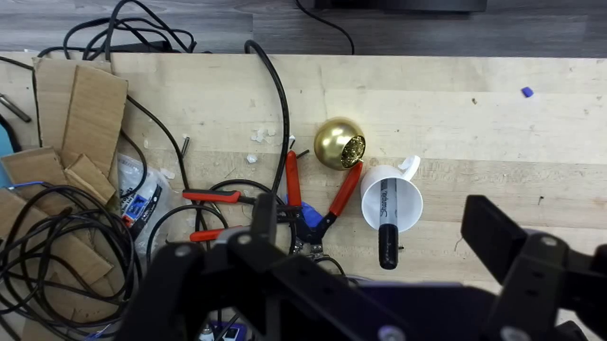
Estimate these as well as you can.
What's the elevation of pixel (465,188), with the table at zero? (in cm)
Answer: approximately 0.0 cm
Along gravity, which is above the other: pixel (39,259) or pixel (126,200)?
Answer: pixel (39,259)
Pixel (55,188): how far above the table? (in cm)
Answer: approximately 6.7 cm
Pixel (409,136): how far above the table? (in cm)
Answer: approximately 0.0 cm
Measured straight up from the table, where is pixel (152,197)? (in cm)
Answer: approximately 1.6 cm
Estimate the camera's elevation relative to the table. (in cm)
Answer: approximately 48.8 cm
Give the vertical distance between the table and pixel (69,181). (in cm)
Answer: approximately 4.9 cm
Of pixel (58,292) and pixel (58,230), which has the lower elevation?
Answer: pixel (58,292)
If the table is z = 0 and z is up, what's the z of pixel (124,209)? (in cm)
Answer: approximately 2.2 cm
